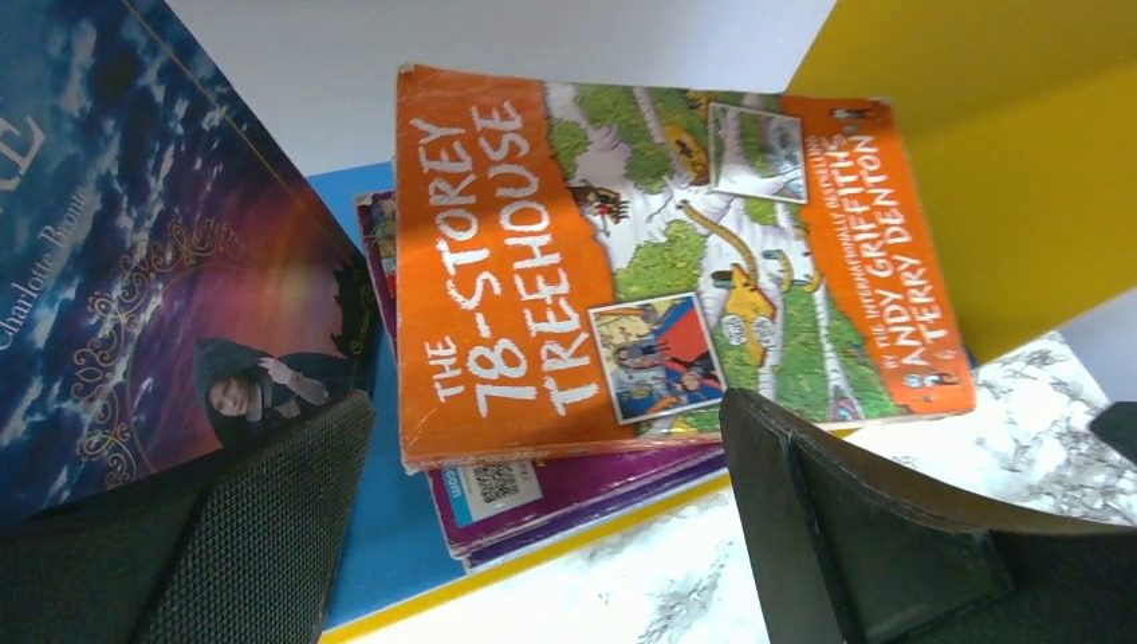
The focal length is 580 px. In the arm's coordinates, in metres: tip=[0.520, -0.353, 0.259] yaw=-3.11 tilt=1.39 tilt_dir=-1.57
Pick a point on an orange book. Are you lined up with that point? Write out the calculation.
Orange book: pixel (665, 240)
Where the gripper would land if lowered straight down: (535, 432)
Error right in the picture ≈ 0.041 m
Error up in the picture ≈ 0.068 m
Picture right, in the arm's axes = (cos(yaw), sin(yaw)) = (cos(-3.11), sin(-3.11)) = (-1.000, -0.032)
Picture up, in the arm's axes = (-sin(yaw), cos(yaw)) = (0.032, -1.000)
Move = error right × picture right + error up × picture up = 0.041 × (-1.000, -0.032) + 0.068 × (0.032, -1.000) = (-0.039, -0.069) m
Target = tip + move = (0.520, -0.353) + (-0.039, -0.069) = (0.481, -0.422) m
Distance to move = √((-0.039)² + (-0.069)²) = 0.079 m
Lined up (within 0.02 m)? 0.079 ≥ 0.02, so no
